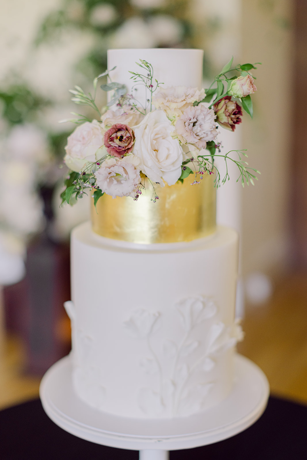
Depth to the three-tier wedding cake at pixel (x=154, y=275), please. ~944 mm
Depth to the floral arrangement on cake at pixel (x=156, y=134), please. ~888 mm
Depth to the gold leaf foil band, please. ~949 mm
Depth to the point at (x=128, y=221), please. ~962 mm
